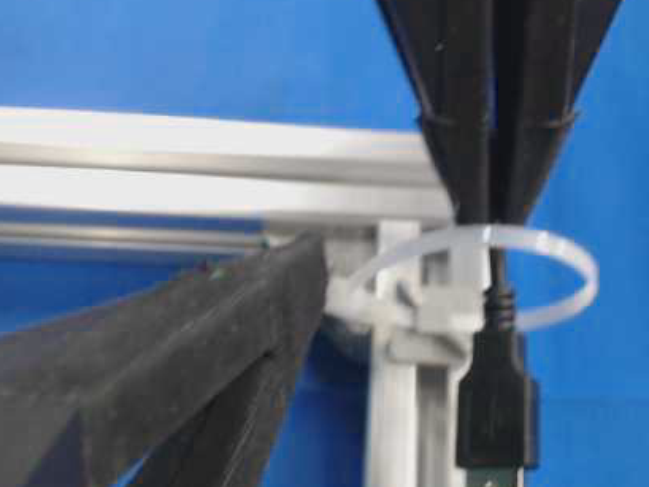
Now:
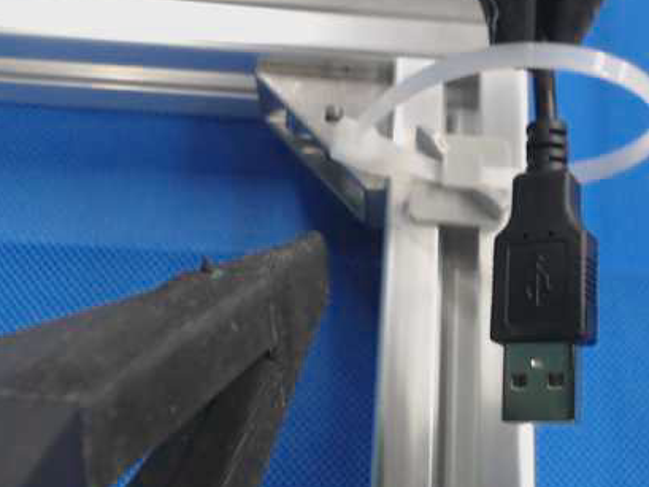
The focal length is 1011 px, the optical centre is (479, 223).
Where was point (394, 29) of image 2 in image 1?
[378, 195]
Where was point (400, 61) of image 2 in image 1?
[383, 223]
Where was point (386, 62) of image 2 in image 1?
[371, 224]
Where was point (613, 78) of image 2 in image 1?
[552, 254]
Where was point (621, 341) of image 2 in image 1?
[570, 457]
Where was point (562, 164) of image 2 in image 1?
[510, 322]
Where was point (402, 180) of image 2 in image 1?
[384, 326]
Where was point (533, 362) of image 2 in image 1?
[489, 484]
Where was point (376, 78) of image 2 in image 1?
[363, 236]
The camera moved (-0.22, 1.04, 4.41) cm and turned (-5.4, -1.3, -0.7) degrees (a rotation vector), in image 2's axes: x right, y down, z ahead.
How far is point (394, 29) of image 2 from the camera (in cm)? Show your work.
Same point in image 1: (378, 195)
Lens distortion: small
Without the rotation = (378, 195) rotated by (5.4, 1.3, 0.7) degrees = (401, 98)
Shift in y = 98 - 29 = 69 px
Pixels from centre = 98 - 223 = -125 px
Depth = (focal length × move down - pixels from centre × move ahead) / shift = (1011 × 1.04 - (-125) × 4.41) / 69 = (1051.44 - (-551.25)) / 69 = 1602.69 / 69 = 23.2 cm
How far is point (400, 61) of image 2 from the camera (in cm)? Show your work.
Same point in image 1: (383, 223)
Lens distortion: small
Without the rotation = (383, 223) rotated by (5.4, 1.3, 0.7) degrees = (406, 126)
Shift in y = 126 - 61 = 65 px
Pixels from centre = 126 - 223 = -97 px
Depth = (focal length × move down - pixels from centre × move ahead) / shift = (1011 × 1.04 - (-97) × 4.41) / 65 = (1051.44 - (-427.77)) / 65 = 1479.21 / 65 = 22.8 cm
